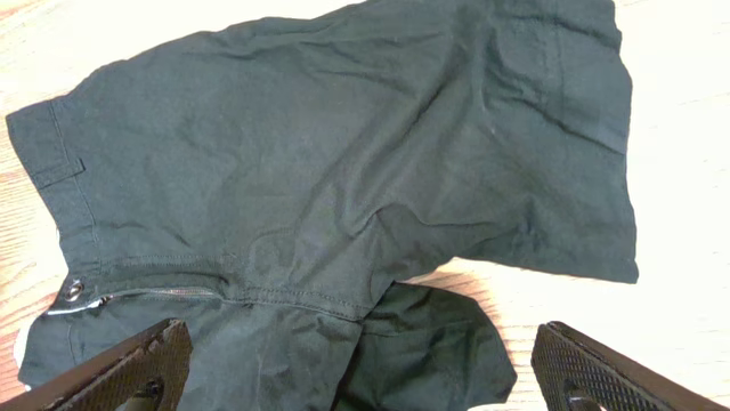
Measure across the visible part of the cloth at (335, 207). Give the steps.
Physical size ≈ 47.6 cm
Edge pixels: (52, 215), (629, 199)
Size in pixels = √((629 − 52)² + (215 − 199)²) = 577 px
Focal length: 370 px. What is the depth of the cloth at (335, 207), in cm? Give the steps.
Depth = focal length × physical size ÷ size in pixels = 370 × 47.6 ÷ 577 = 30.5 cm
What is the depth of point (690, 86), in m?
0.26
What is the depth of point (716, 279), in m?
0.24
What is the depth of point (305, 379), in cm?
28.0
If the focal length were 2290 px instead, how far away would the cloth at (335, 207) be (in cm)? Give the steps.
Depth = focal length × physical size ÷ size in pixels = 2290 × 47.6 ÷ 577 = 188.9 cm
